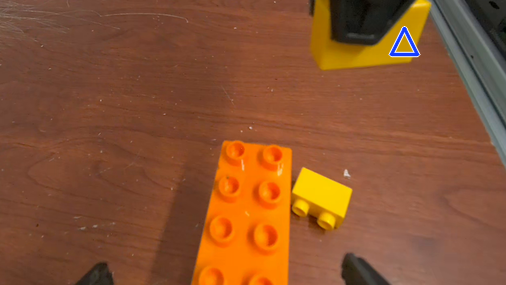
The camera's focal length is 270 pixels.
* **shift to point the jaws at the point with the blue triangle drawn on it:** Right 5.8 centimetres, up 6.7 centimetres
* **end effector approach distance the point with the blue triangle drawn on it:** 2.9 centimetres
